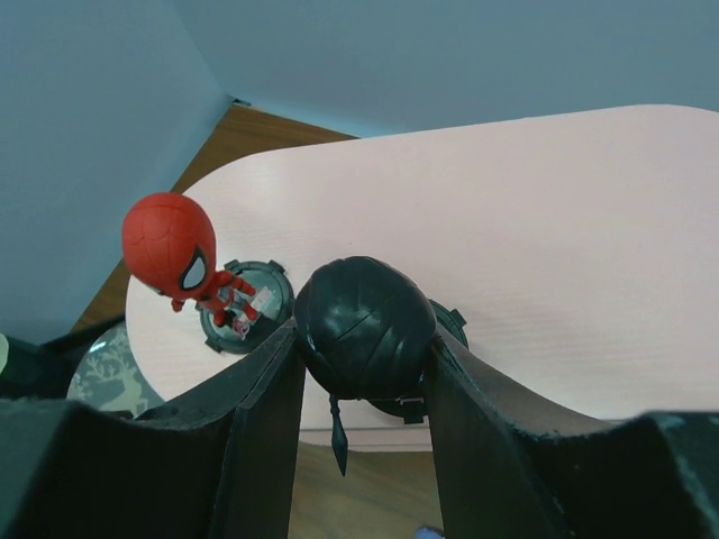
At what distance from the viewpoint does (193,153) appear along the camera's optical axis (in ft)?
2.710

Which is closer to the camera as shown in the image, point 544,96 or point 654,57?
point 654,57

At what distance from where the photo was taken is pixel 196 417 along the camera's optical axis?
0.232 ft

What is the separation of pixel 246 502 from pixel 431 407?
6.6 cm

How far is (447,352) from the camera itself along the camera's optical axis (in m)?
0.113

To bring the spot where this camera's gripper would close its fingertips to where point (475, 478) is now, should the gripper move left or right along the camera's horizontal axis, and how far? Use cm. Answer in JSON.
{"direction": "right", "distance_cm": 2.0}

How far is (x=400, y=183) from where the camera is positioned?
268mm

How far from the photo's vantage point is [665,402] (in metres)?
0.196

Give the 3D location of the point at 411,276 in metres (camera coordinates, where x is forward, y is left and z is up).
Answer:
(0.242, -0.024, 0.000)

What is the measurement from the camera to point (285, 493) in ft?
0.363

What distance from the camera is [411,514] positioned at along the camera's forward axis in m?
0.513

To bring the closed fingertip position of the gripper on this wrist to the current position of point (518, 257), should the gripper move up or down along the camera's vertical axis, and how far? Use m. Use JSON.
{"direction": "up", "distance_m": 0.028}

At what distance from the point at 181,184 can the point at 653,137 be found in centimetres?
73.2

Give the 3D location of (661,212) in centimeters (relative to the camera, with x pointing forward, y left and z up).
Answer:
(23.3, -15.6, 3.4)

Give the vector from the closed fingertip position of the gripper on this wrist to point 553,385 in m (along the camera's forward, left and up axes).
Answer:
(0.056, -0.088, -0.033)

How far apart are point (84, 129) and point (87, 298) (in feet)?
0.878

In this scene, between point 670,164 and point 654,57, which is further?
point 654,57

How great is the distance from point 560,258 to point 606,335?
45 mm

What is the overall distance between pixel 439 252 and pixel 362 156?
8.5 centimetres

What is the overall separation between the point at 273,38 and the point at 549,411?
72.4 cm

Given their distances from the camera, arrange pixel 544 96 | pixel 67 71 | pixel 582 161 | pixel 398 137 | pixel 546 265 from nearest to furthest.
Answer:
pixel 546 265 → pixel 582 161 → pixel 398 137 → pixel 544 96 → pixel 67 71

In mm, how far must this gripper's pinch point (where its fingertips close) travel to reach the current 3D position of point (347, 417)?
85

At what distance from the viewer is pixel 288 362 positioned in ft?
0.365

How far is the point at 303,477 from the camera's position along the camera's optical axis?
0.549m

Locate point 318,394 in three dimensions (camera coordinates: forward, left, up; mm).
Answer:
(223, 25, -60)

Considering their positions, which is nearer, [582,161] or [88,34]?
[582,161]

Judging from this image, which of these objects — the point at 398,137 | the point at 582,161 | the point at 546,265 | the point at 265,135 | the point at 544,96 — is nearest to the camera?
the point at 546,265
